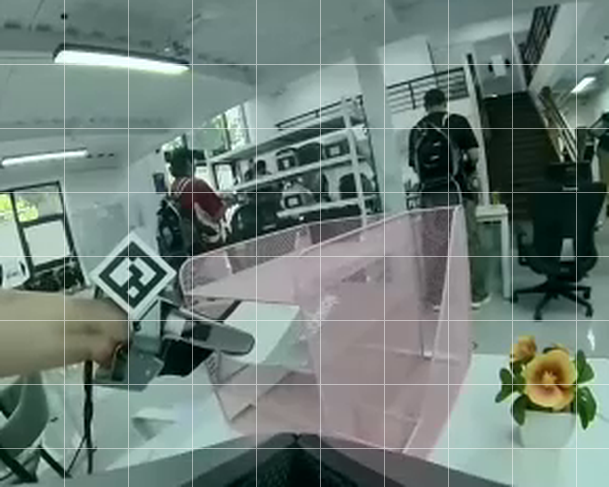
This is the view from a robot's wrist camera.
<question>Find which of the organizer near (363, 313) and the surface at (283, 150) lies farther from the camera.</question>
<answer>surface at (283, 150)</answer>
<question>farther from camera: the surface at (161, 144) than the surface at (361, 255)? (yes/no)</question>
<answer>yes</answer>
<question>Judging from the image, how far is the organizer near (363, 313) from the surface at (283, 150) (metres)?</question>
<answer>3.43</answer>
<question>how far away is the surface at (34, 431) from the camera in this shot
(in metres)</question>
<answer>0.82</answer>
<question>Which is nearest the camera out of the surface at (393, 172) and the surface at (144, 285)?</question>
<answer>surface at (144, 285)</answer>
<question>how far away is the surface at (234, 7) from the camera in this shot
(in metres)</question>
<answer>2.50</answer>
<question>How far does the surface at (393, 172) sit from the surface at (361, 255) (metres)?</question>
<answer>3.17</answer>
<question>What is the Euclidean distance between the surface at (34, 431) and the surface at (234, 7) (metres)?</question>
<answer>3.25</answer>
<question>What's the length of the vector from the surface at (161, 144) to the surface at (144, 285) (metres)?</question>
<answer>5.88</answer>
